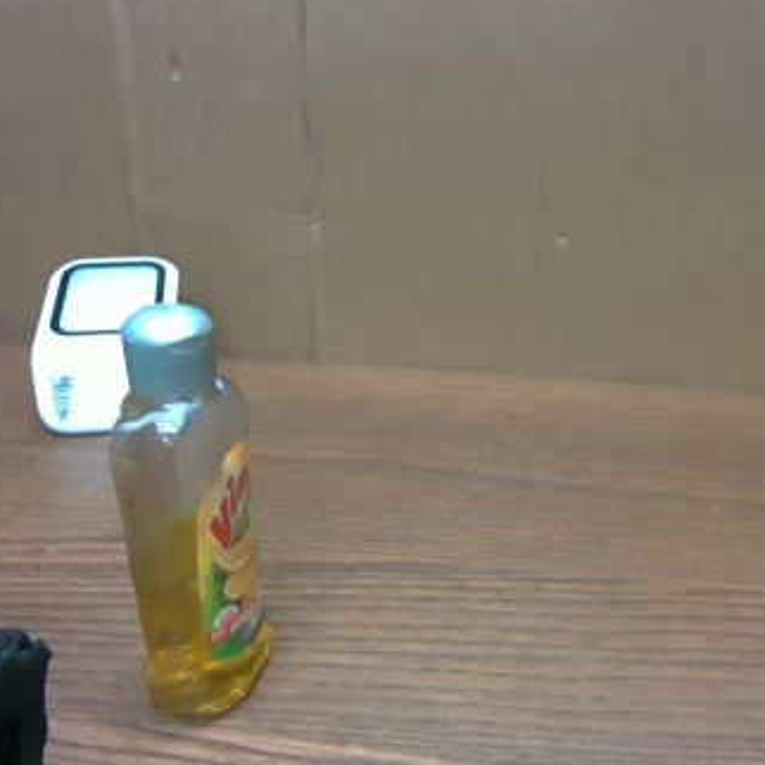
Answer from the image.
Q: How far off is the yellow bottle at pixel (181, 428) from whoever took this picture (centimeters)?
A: 27.1 centimeters
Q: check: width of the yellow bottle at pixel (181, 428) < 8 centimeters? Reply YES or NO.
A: YES
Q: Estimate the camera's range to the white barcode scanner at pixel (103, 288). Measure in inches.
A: 21.5 inches
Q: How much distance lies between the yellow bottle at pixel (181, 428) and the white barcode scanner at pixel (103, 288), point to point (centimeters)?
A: 32.8 centimeters
